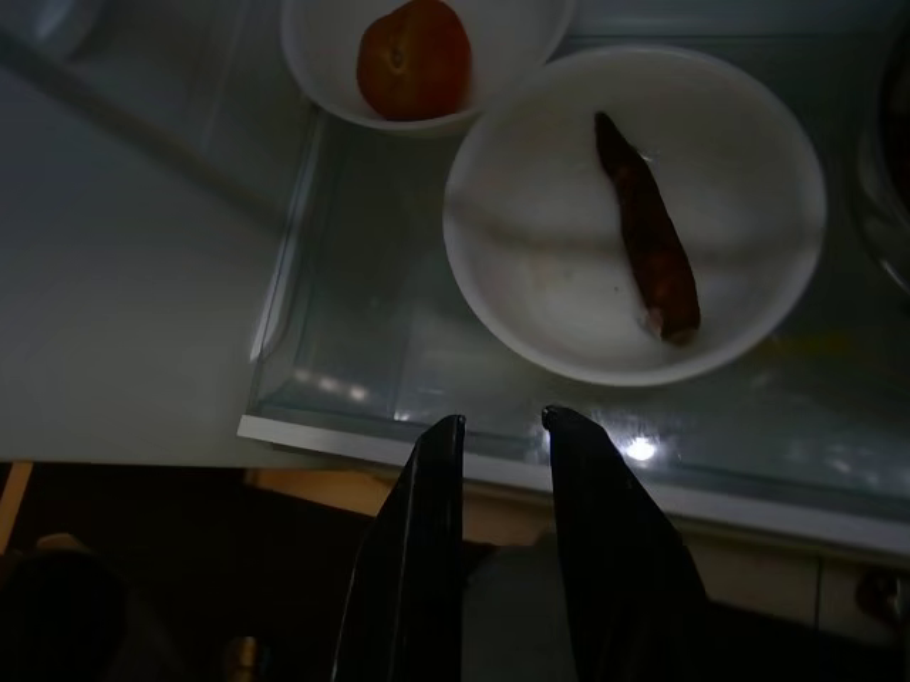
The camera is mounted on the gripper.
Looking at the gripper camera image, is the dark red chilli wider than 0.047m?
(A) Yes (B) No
(B)
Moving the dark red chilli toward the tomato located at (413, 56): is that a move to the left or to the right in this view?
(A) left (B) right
(A)
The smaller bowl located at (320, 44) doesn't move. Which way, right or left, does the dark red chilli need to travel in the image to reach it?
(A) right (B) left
(B)
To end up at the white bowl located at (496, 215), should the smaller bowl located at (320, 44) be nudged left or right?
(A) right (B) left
(A)
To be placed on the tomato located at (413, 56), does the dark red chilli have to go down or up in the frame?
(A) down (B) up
(B)
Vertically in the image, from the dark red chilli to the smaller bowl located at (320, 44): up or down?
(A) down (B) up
(B)
